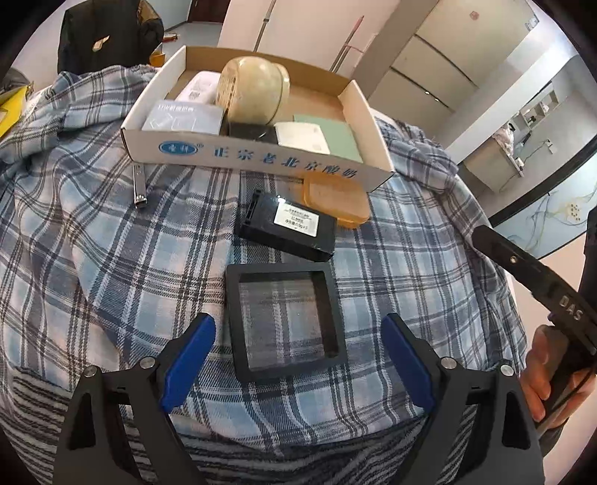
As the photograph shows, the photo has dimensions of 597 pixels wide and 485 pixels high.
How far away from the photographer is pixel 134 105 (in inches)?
4.71

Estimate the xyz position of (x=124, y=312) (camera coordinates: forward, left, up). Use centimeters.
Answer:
(10.6, 10.5, -3.7)

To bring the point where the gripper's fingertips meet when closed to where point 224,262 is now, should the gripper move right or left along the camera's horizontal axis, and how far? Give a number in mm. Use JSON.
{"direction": "left", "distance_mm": 48}

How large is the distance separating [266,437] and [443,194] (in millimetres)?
348

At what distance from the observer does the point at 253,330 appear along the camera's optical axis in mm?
137

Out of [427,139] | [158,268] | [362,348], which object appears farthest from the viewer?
[427,139]

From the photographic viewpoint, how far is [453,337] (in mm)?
199

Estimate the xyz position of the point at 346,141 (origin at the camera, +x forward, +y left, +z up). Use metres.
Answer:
(0.232, -0.054, 0.124)

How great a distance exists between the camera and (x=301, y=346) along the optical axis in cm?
14.3

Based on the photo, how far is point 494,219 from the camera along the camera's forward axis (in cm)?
185.6

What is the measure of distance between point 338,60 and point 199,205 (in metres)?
1.36

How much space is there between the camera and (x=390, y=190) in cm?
24.7

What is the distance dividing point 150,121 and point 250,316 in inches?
6.48

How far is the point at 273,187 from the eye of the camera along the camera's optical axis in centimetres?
18.8

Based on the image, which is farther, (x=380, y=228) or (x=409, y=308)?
(x=380, y=228)

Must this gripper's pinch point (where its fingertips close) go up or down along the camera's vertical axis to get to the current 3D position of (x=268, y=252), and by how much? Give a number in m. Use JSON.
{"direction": "up", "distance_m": 0.035}

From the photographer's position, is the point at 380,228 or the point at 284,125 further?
the point at 380,228

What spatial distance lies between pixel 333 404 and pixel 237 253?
0.13m

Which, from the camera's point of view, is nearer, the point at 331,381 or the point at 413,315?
the point at 331,381

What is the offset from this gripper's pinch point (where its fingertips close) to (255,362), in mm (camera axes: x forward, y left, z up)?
(-2, 26, -33)

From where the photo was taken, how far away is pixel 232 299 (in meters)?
0.12

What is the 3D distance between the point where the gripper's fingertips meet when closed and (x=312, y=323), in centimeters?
2.9

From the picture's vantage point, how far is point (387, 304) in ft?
0.60

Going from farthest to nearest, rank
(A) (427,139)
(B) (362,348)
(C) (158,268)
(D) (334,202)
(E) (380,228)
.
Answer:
(A) (427,139) → (E) (380,228) → (D) (334,202) → (B) (362,348) → (C) (158,268)

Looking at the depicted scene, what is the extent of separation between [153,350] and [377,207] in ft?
0.76

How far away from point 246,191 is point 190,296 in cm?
9.3

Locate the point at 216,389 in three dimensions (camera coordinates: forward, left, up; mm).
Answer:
(112, 49, -82)
